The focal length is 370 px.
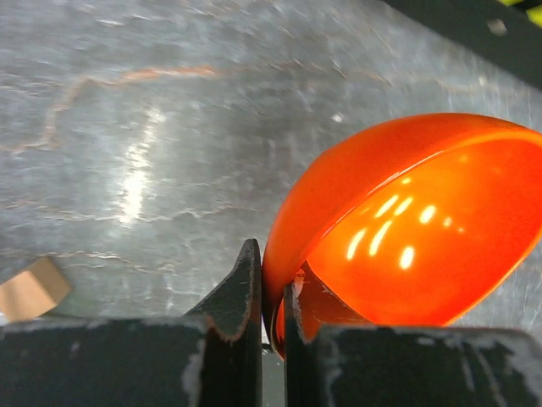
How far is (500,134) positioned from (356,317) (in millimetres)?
65

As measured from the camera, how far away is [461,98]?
0.801 ft

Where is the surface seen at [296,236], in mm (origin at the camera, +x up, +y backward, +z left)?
(-9, -100, -7)

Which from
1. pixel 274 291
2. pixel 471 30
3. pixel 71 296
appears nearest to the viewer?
pixel 274 291

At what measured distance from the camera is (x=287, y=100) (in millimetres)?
226

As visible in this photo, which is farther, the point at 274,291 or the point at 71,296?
the point at 71,296

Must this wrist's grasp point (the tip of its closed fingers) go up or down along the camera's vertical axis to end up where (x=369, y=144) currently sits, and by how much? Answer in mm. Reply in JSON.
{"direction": "up", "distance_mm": 36}

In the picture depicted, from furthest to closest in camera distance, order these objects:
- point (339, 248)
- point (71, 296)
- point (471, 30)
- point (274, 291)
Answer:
1. point (71, 296)
2. point (471, 30)
3. point (339, 248)
4. point (274, 291)

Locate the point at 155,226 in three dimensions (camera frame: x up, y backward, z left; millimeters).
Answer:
(-14, -227, 71)

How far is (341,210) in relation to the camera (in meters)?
0.09

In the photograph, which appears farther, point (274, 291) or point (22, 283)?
point (22, 283)

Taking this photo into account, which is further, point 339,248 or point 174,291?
point 174,291

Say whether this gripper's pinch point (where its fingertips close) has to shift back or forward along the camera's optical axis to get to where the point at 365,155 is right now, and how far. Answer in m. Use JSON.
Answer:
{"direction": "back", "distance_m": 0.048}

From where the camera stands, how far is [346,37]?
22.4cm

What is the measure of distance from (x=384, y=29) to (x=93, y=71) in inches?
6.91

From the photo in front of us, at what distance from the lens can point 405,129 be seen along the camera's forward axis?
0.340 feet

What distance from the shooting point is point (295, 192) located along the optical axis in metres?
0.11

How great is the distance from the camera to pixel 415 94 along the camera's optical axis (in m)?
0.24

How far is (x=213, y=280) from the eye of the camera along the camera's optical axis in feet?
0.79

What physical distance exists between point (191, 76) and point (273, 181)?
79mm

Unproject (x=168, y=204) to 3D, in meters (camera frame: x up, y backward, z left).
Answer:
(-0.001, -0.226, 0.063)

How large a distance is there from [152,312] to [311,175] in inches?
6.79

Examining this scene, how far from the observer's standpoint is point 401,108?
239 millimetres

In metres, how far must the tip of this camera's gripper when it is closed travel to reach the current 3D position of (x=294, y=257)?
0.05

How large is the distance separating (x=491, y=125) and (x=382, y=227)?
0.07 m

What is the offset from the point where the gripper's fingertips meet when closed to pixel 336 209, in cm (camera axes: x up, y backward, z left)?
(1.8, 5.5, -1.5)

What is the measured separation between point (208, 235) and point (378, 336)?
0.21m
